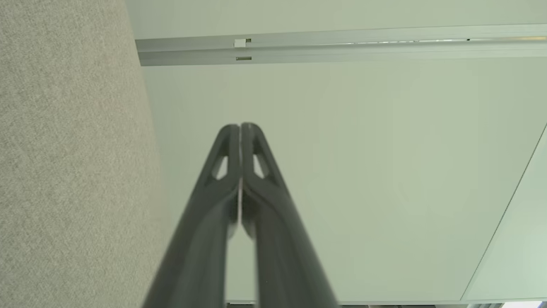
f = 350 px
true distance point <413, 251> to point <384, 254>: 8.4 centimeters
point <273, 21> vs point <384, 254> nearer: point <273, 21>
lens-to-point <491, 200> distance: 101.6 centimeters
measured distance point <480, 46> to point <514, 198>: 49.2 centimeters
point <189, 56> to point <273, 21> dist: 20.1 centimeters
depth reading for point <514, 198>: 101.0 centimeters
